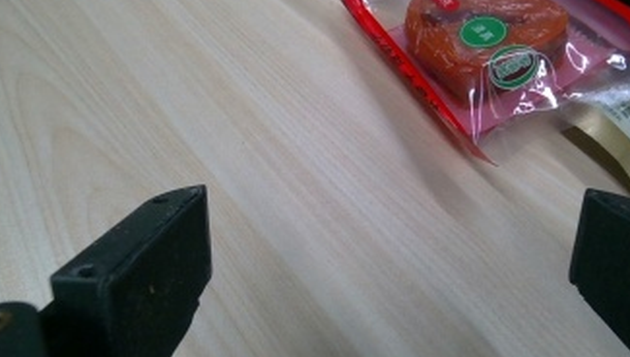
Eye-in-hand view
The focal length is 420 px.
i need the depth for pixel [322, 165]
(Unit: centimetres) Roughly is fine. 16 centimetres.
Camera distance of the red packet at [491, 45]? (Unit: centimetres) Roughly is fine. 16 centimetres.
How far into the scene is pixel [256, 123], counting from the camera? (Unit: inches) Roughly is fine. 7 inches.
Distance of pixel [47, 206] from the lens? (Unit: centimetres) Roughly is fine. 16 centimetres.
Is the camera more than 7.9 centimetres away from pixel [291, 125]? Yes.
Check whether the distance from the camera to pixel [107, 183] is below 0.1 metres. No.
